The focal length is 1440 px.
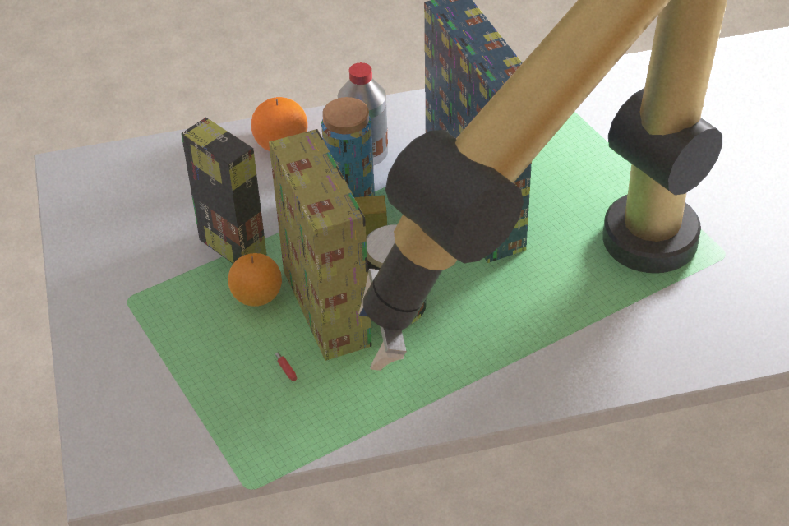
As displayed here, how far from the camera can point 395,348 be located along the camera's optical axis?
4.872 feet

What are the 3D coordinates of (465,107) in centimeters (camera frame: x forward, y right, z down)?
(172.2, 8.5, -18.6)

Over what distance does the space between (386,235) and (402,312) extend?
0.239 metres

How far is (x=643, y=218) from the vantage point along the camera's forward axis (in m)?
1.774

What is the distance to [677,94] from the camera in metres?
1.631

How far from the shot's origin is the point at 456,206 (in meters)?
1.349

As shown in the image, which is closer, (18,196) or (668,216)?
(668,216)

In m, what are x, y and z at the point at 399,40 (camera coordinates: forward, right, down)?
(3.310, 0.010, -0.511)

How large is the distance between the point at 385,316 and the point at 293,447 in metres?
0.234

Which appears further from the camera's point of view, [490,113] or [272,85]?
[272,85]

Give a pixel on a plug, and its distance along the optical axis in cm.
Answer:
(286, 366), 170.1 cm

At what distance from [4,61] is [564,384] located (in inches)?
79.99

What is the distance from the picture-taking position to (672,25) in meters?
1.577

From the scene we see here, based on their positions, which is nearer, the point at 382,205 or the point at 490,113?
the point at 490,113

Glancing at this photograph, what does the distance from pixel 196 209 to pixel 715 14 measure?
683 mm

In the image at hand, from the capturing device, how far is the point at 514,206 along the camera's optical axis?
1.394m

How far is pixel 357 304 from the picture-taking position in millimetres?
1669

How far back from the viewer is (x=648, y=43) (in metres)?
3.283
